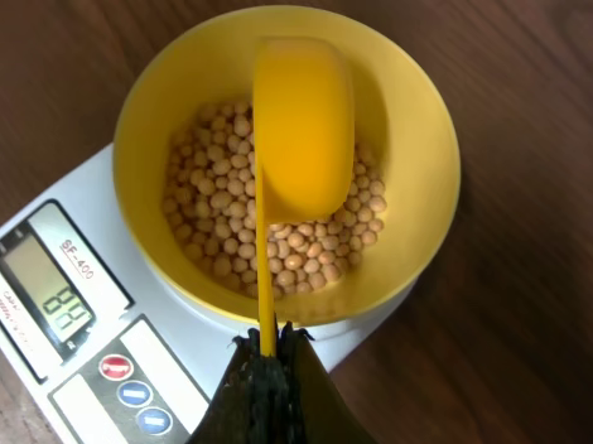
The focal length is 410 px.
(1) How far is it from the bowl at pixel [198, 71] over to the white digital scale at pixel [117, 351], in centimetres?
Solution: ~12.5 centimetres.
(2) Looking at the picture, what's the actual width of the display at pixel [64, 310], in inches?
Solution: ~0.7 inches.
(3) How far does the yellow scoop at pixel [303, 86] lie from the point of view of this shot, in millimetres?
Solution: ~118 millimetres.
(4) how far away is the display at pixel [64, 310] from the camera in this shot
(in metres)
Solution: ~0.186 metres.
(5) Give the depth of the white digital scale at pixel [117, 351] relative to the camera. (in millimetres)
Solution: ~180 millimetres.
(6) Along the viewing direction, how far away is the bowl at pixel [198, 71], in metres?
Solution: ~0.163 metres.
